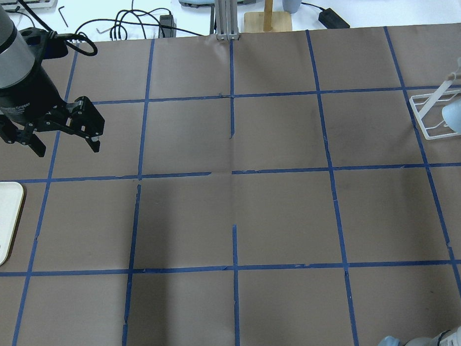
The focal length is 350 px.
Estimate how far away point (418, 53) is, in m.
1.001
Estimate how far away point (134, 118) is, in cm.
96.9
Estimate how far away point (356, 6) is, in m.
1.207
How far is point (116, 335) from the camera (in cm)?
74.1
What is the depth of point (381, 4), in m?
1.213
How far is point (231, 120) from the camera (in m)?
0.949
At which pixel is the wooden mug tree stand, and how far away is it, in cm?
(268, 20), 114.2 cm
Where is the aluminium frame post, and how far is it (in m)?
(226, 11), 0.972 m
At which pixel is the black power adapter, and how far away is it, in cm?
(331, 20), 115.7 cm
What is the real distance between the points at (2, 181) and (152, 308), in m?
0.524
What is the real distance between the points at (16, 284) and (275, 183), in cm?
65.3
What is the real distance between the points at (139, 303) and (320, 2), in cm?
113.4
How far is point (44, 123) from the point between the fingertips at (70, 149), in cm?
9.1
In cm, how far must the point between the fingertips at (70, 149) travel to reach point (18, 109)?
14.1
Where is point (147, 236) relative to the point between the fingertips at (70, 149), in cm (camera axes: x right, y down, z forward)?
7.0, 18.7, 25.7
